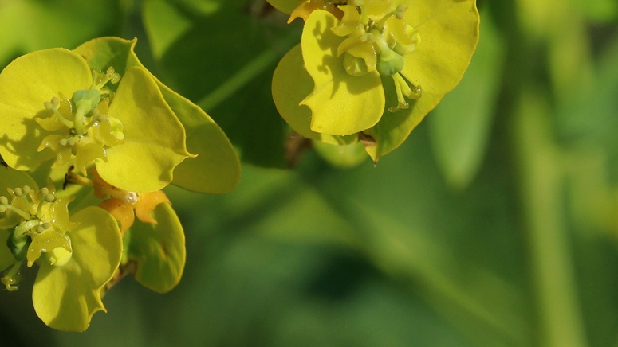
Estimate the camera's range to the flower cluster at (x=83, y=178). Measure in centimeters. Number only. -> 9.7
Taking depth into account, what's the distance between the green leaf at (x=216, y=40) and the flower cluster at (x=83, y=178)? Measure in centimeters. Number only. -> 1.5
